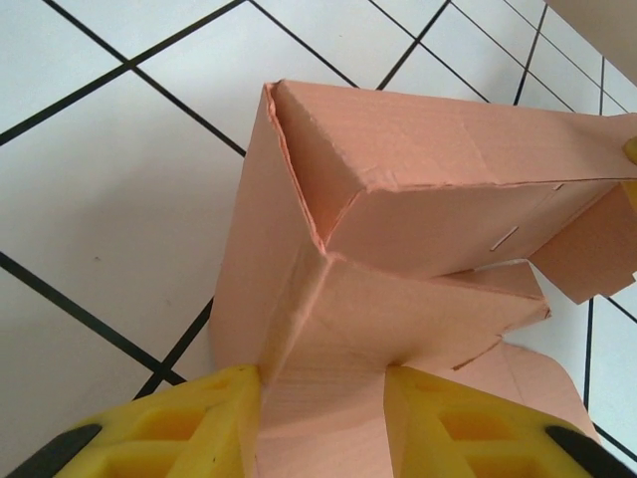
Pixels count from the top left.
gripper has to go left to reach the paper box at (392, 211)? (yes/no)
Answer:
No
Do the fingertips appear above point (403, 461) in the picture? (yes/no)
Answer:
Yes
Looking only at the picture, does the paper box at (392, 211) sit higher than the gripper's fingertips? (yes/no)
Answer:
Yes
